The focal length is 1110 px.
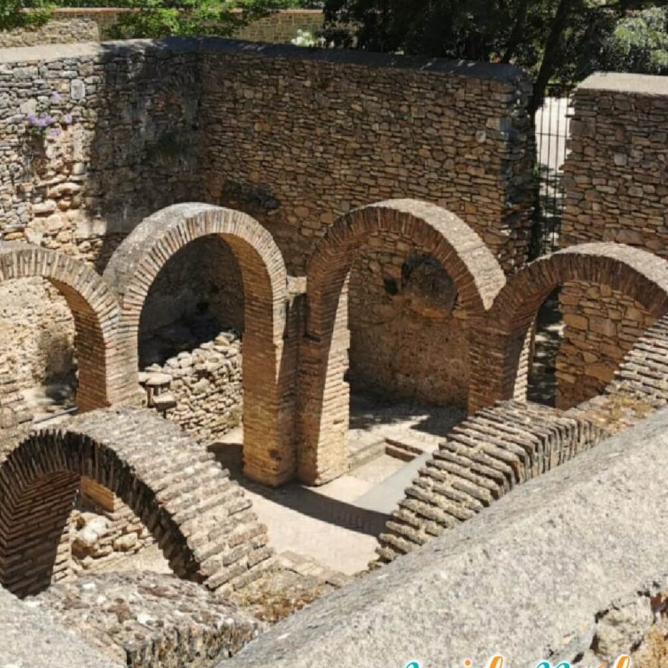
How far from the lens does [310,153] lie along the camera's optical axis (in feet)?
46.2

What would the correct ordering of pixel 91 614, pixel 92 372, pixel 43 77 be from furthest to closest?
pixel 43 77 > pixel 92 372 > pixel 91 614

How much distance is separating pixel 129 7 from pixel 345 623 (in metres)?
19.8

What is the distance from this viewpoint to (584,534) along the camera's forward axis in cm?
348

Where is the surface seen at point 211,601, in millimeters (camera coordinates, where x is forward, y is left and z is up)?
(5111, 563, -1232)

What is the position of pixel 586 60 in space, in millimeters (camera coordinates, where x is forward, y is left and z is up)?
(13750, -3120, 3385)

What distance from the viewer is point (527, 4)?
1355cm

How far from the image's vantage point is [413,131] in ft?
42.7

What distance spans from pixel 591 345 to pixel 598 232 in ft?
3.90

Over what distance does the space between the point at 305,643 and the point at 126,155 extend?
12108mm

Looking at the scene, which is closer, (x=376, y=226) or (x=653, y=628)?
(x=653, y=628)

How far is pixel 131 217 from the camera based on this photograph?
14.6 metres

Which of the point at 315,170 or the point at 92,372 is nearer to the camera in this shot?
the point at 92,372

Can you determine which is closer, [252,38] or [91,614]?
[91,614]

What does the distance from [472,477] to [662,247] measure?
5505 millimetres

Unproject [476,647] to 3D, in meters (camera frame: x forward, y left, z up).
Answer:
(3.01, -0.39, -0.85)

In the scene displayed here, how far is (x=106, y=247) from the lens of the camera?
1451cm

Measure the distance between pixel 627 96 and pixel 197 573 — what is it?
23.4 ft

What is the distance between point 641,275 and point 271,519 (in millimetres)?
4790

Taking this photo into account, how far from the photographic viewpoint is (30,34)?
2019 centimetres

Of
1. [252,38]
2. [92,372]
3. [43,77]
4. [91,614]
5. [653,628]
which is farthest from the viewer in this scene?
[252,38]

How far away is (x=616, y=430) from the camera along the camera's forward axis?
22.6ft

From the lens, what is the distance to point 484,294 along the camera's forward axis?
33.3 ft
